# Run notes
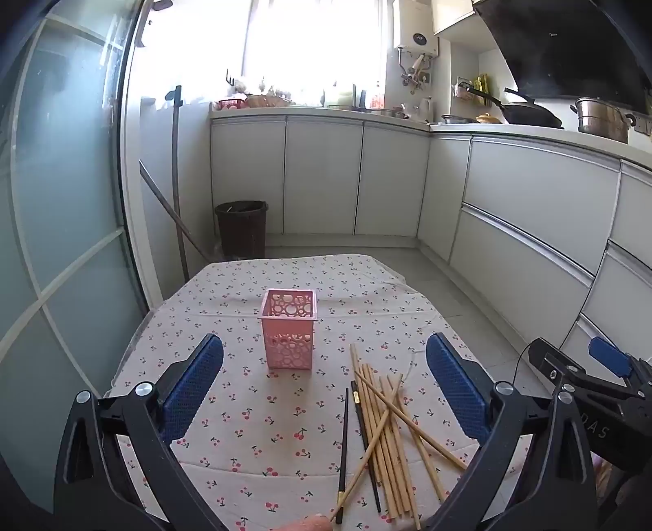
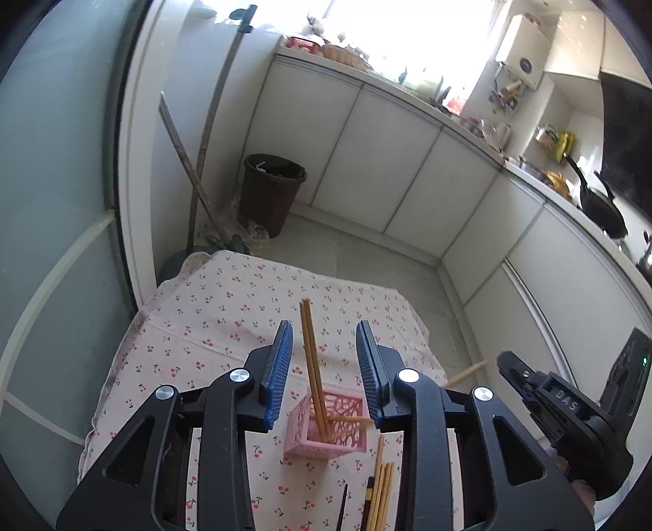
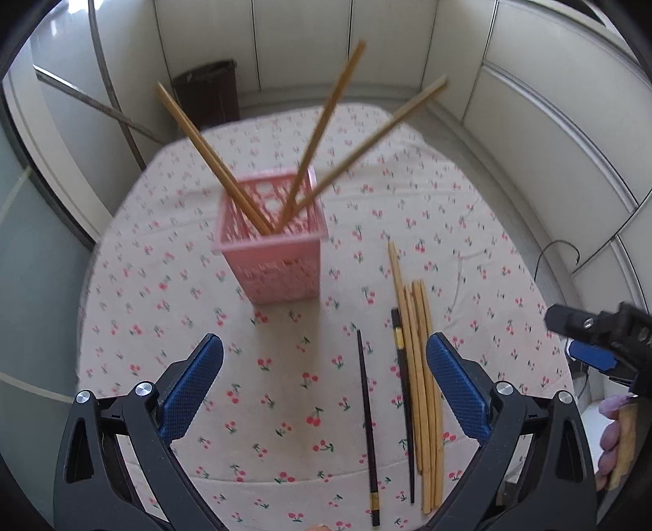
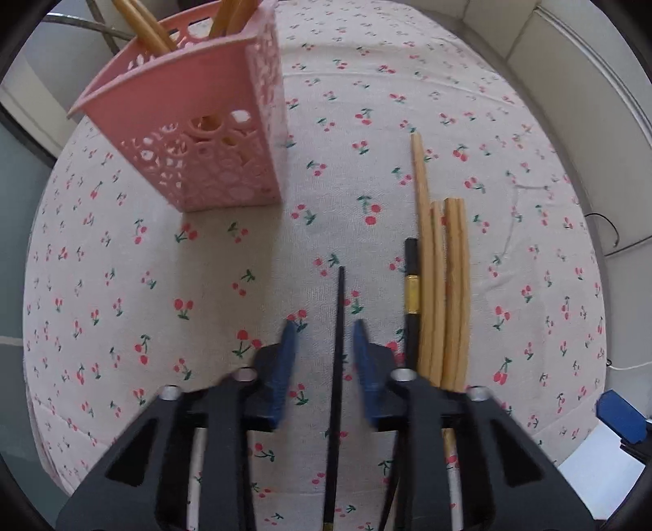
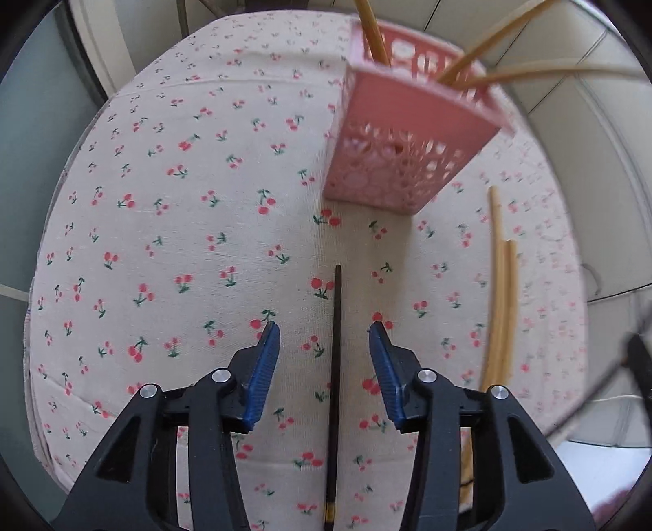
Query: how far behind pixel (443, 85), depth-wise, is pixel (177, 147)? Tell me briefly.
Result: Something like 6.3 cm.
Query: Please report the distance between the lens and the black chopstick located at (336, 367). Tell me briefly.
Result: About 13.9 cm.
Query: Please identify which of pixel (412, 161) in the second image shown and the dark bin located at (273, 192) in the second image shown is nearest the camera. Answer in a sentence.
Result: The dark bin located at (273, 192) in the second image shown is nearer.
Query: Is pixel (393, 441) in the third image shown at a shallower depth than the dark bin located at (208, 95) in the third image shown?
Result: Yes.
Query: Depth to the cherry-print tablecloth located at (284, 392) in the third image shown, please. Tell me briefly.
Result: About 20.1 cm.
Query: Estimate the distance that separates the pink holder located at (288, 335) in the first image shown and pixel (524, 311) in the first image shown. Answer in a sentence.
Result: I'd say 80.8 cm.
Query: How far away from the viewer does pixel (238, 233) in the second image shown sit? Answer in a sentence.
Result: The camera is 88.6 cm from pixel (238, 233) in the second image shown.
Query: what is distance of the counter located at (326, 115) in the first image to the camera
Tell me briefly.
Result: About 111.8 cm from the camera.
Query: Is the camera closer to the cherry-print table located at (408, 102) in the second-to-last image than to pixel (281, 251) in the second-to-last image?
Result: No.
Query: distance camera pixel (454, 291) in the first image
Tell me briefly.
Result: Depth: 109.6 cm.
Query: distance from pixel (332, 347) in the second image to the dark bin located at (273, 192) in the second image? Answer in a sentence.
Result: I'd say 64.5 cm.
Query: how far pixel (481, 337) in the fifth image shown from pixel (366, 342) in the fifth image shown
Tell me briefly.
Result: About 9.4 cm, straight-line.
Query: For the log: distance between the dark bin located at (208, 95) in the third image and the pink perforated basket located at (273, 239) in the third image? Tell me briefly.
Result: About 84.1 cm, straight-line.
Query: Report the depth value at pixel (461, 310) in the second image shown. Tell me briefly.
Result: 110.3 cm.
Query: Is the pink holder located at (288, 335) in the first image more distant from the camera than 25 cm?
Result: Yes.
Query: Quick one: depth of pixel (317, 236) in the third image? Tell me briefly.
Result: Roughly 15.9 cm.
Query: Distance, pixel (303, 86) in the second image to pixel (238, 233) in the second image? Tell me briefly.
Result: About 67.3 cm apart.
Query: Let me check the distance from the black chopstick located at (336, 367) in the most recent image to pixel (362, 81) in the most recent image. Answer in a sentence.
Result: I get 14.2 cm.
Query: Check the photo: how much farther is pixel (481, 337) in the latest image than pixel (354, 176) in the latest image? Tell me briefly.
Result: Roughly 2.4 cm.
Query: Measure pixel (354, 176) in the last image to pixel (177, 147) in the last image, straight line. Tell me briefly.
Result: About 14.0 cm apart.
